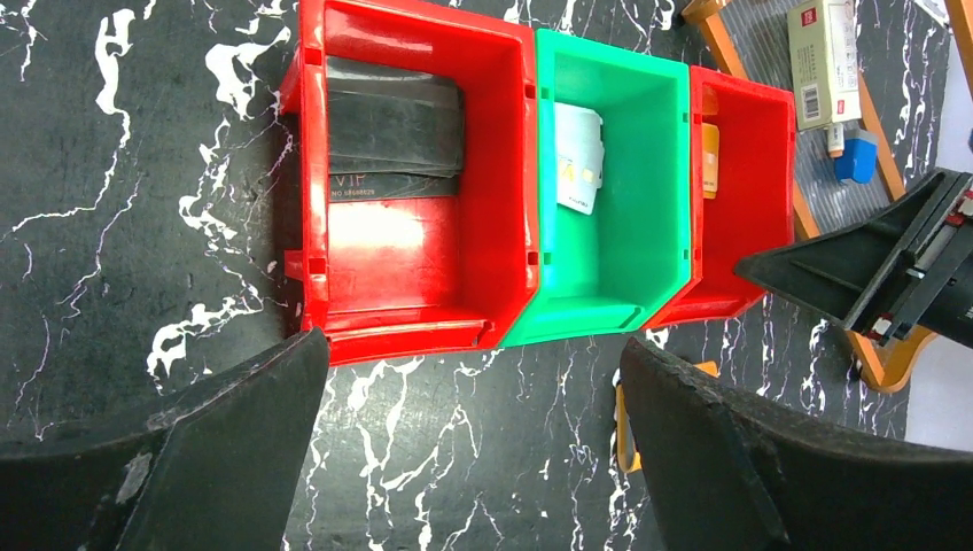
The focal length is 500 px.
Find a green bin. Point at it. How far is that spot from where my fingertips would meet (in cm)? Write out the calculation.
Where the fingertips would meet: at (469, 339), depth ≈ 14.9 cm
Green bin: at (613, 261), depth ≈ 37.0 cm
Ahead = object depth − fingertip depth = 37.0 − 14.9 = 22.1 cm
Right of the fingertips ≈ 10.3 cm
Down from the fingertips ≈ -3.2 cm
Straight-line distance = √(ahead² + right² + down²) = √(22.1² + 10.3² + (-3.2)²) = 24.6 cm
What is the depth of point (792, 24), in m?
0.457
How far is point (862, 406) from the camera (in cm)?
59.8
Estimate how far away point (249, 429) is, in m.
0.099
